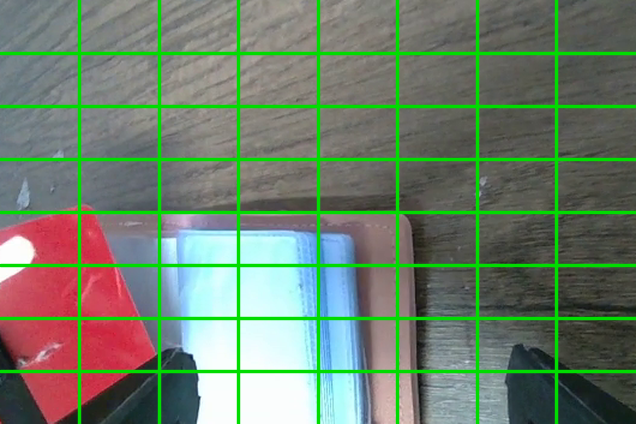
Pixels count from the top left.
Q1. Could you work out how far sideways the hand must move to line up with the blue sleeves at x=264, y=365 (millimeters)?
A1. 25 mm to the left

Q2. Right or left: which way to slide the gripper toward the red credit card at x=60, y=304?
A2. Left

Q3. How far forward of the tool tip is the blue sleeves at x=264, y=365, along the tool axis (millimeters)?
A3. 31 mm

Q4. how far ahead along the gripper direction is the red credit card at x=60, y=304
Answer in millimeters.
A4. 40 mm

